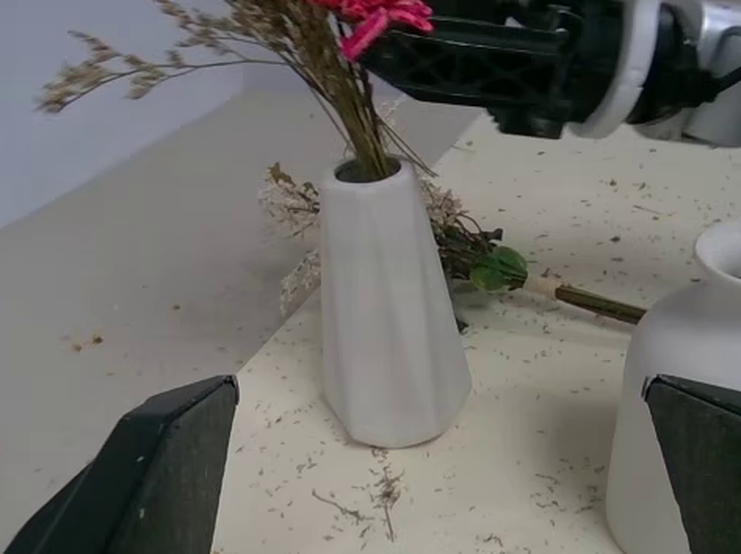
Measured across, the tall slim vase seen at [397, 365] comes to 2.2 inches.
From the viewpoint of this photo, the tall slim vase seen at [397, 365] is 10.8 inches away.
